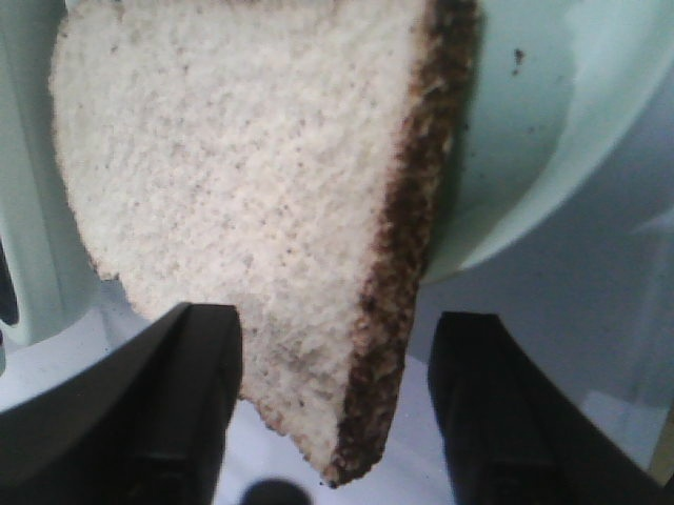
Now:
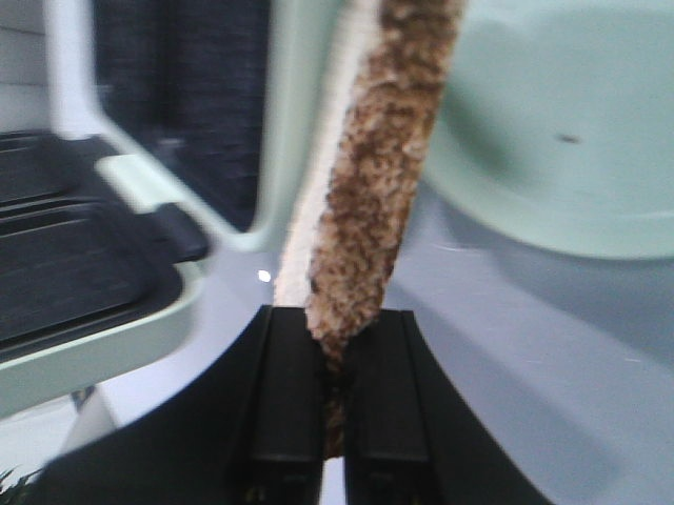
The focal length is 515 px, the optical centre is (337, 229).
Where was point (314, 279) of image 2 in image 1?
moved
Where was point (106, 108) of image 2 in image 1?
out of view
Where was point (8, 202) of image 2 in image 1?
out of view
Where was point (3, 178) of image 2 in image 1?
out of view
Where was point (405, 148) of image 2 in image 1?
moved
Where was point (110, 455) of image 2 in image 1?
on the gripper
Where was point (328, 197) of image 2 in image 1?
moved
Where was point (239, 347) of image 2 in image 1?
on the gripper
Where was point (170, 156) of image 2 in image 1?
out of view
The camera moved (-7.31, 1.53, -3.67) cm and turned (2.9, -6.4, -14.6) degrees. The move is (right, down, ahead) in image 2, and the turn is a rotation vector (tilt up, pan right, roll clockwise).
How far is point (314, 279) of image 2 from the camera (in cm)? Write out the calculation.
Match in image 1: it moved, so can't triangulate
Depth by eye ≈ 10.0 cm
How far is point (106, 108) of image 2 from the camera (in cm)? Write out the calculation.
Match in image 1: out of view, so can't triangulate
Depth by eye ≈ 39.5 cm
